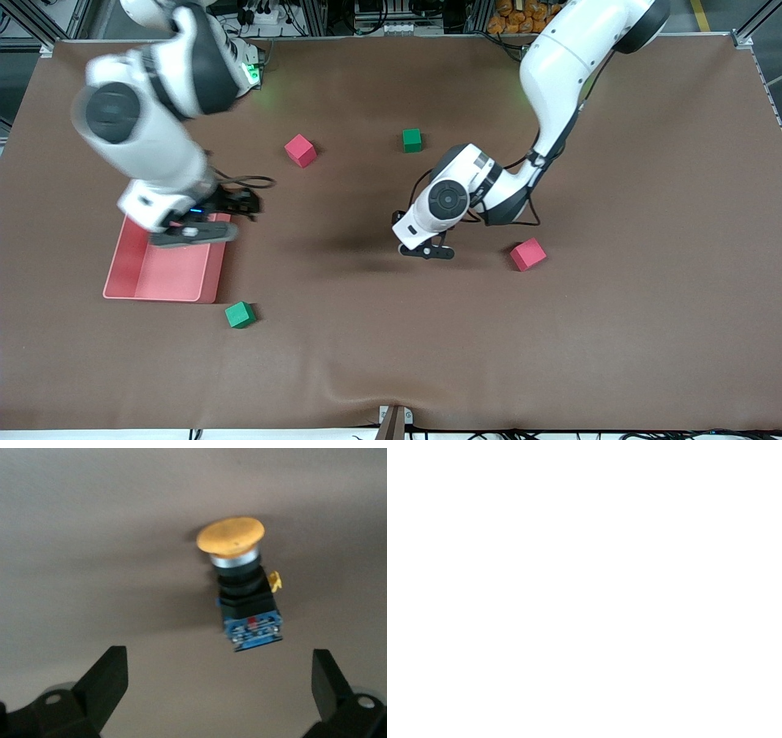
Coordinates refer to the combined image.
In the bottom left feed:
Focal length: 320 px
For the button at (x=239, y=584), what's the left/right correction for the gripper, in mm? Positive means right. +10
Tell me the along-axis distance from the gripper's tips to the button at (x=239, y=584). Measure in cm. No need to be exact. 2
